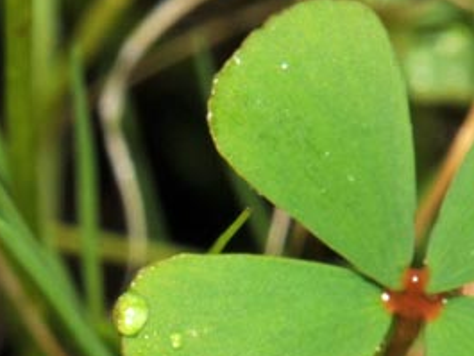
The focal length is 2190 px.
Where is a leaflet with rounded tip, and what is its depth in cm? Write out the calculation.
Pixel: (324, 131)
Endpoints: (274, 16), (392, 285)
Size in the image = √((392 − 274)² + (285 − 16)²) = 294 px
Physical size ≈ 1.3 cm
Depth = focal length × physical size / size in the image = 2190 × 1.3 / 294 = 9.7 cm
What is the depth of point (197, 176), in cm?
15.4
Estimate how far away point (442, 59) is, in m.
0.136
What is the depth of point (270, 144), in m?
0.094
